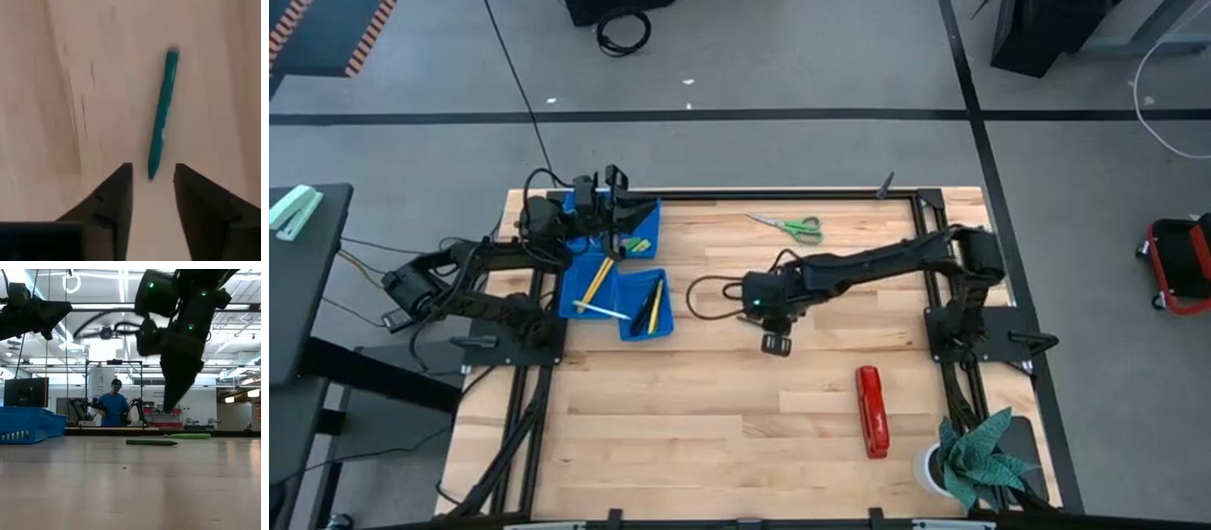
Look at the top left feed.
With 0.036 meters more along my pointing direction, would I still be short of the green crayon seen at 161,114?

yes

